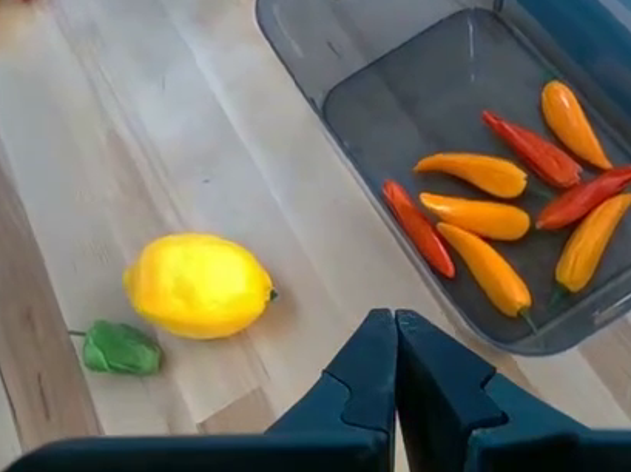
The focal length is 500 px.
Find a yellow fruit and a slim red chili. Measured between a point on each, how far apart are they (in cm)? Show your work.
Yellow fruit: pixel (198, 283), depth ≈ 21.9 cm
Slim red chili: pixel (585, 196), depth ≈ 23.7 cm
Difference across the image ≈ 18.3 cm
Depth difference = 23.7 - 21.9 = 1.8 cm
Straight-line distance = sqrt(difference across the image^2 + depth difference^2) = sqrt(18.3^2 + 1.8^2) = 18.4 cm
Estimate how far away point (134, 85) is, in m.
0.315
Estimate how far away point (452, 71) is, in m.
0.284
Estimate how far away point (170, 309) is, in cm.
21.9
